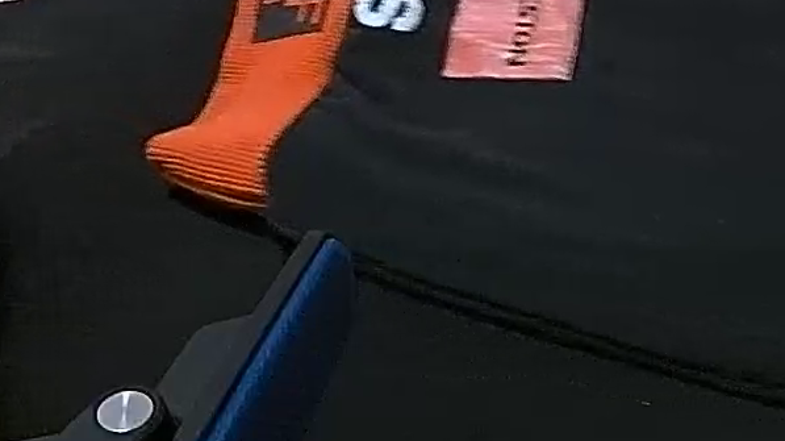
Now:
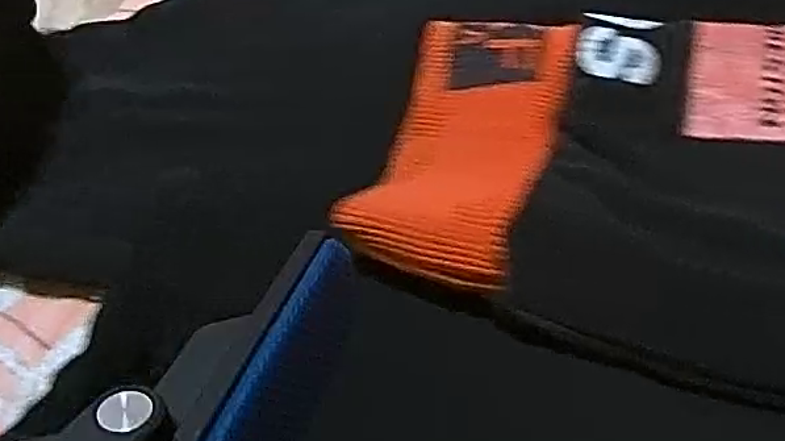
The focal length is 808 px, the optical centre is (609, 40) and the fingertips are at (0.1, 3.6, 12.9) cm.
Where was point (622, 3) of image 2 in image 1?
out of view
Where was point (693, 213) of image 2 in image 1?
[423, 141]
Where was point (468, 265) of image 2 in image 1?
[241, 186]
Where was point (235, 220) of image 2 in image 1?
[72, 161]
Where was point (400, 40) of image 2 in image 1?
[223, 3]
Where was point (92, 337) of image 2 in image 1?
out of view
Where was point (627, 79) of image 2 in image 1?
[394, 27]
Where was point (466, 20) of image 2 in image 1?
out of view
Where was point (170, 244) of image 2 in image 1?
[19, 183]
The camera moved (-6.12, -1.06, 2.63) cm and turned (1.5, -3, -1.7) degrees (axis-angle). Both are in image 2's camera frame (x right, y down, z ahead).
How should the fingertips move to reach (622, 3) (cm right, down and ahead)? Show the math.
Match in image 1: out of view, so can't triangulate
Depth ≈ 25.8 cm
Right of the camera = (x − centre x) × depth / focal length = (622 − 609) × 25.8 / 808 = 0.4 cm
Down from the camera = (y − centre y) × depth / focal length = (3 − 40) × 25.8 / 808 = -1.2 cm
From the fingertips = (right, down, depth) − fingertips = (0.4, -1.2, 25.8) − (0.1, 3.6, 12.9) = (0.3, -4.8, 12.9) cm
Between the fingers? no
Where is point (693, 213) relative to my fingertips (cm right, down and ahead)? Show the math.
Match in image 1: (423, 141)
Lens distortion: small
Corrected for the turn = (423, 141) rotated by (-1.5, 3, 1.7) degrees = (463, 156)
Disparity in x = 463 − 693 = -230 px
Pixels from centre = 463 − 609 = -146 px
Depth = (focal length × move right − pixels from centre × move ahead) / disparity = (808 × (-6.12) − (-146) × 2.63) / (-230) = (-4944.96 − (-383.98)) / (-230) = -4560.98 / (-230) = 19.8 cm
Right of the camera = (x − centre x) × depth / focal length = (693 − 609) × 19.8 / 808 = 2.1 cm
Down from the camera = (y − centre y) × depth / focal length = (213 − 40) × 19.8 / 808 = 4.2 cm
From the fingertips = (right, down, depth) − fingertips = (2.1, 4.2, 19.8) − (0.1, 3.6, 12.9) = (2.0, 0.6, 6.9) cm
Between the fingers? no
